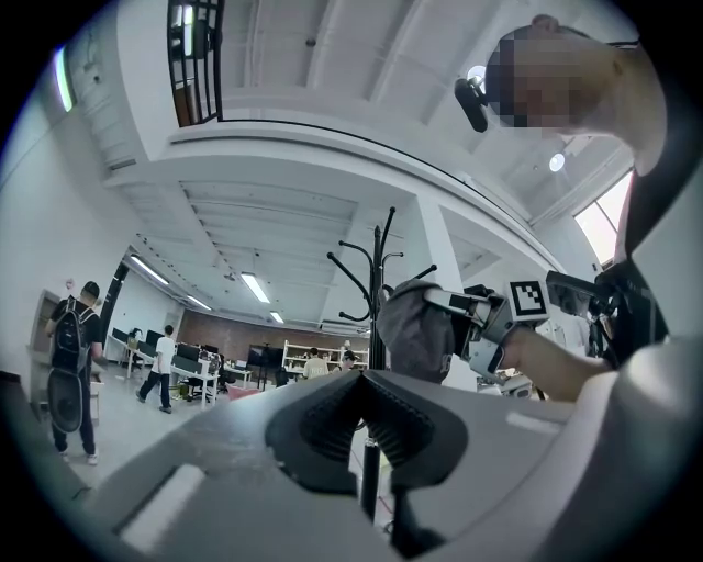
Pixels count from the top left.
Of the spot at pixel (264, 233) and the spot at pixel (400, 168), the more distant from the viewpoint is the spot at pixel (264, 233).
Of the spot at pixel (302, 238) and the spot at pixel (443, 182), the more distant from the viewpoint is the spot at pixel (302, 238).
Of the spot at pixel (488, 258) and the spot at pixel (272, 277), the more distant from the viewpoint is the spot at pixel (272, 277).
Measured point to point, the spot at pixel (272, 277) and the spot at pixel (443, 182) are 294 centimetres apart.
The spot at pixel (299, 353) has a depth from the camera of 460 centimetres.
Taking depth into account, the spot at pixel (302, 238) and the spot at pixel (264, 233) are 51 centimetres apart.
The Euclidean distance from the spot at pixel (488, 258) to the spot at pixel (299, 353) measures 506 centimetres.
